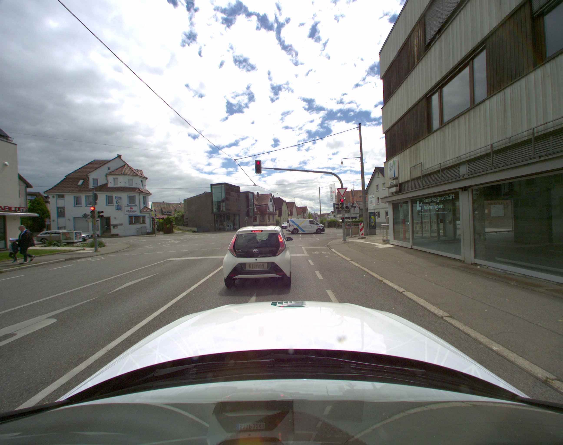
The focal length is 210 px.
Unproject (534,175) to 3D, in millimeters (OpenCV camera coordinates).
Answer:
(5478, -1000, 4640)

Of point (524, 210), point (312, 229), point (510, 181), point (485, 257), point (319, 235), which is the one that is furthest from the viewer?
point (312, 229)

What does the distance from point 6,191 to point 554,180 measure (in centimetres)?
2968

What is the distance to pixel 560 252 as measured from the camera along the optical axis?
21.8 feet

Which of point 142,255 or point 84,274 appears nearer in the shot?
point 84,274

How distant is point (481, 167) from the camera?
582 centimetres

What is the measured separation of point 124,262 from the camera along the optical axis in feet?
32.5

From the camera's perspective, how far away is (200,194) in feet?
156

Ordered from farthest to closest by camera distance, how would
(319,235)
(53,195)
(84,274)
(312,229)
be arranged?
1. (53,195)
2. (312,229)
3. (319,235)
4. (84,274)

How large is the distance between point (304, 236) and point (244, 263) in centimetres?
1836

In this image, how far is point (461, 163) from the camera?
6612mm

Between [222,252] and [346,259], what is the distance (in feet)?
21.8

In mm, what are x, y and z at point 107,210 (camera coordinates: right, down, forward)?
(-28994, -1795, 34391)

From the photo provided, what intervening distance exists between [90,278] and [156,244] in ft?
45.8

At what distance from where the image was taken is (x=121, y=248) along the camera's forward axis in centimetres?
1705

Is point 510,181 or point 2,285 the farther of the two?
point 2,285

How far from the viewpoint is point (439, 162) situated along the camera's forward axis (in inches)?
292

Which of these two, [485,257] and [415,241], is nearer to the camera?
[485,257]

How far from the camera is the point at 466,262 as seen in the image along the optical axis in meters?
6.58

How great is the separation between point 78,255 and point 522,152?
20.0m

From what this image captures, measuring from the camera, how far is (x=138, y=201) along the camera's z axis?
3615 centimetres

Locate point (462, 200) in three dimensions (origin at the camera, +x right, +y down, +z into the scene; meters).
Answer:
(5.57, -0.64, 6.63)

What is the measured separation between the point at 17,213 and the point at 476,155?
84.6 ft
